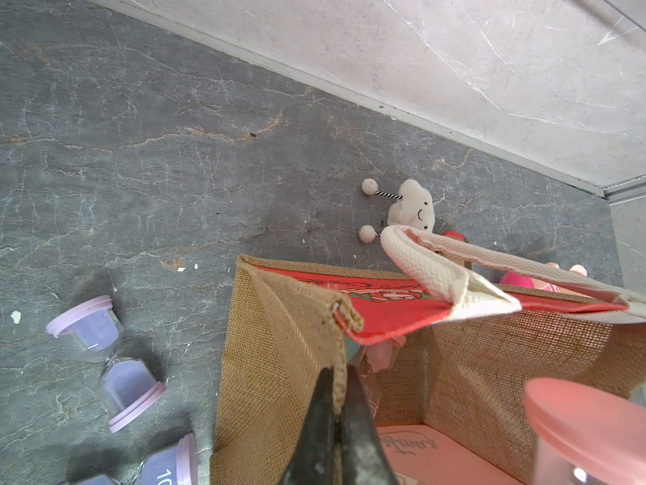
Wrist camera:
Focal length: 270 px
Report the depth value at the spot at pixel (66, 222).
279 millimetres

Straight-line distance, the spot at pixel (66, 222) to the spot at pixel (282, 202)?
211 millimetres

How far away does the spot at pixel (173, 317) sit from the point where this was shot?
291 millimetres

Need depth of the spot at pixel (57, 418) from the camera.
253 millimetres

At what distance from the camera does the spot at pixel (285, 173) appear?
355 millimetres

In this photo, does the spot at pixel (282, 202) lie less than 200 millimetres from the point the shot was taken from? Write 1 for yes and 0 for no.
0

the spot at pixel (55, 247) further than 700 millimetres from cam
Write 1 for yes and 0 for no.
0

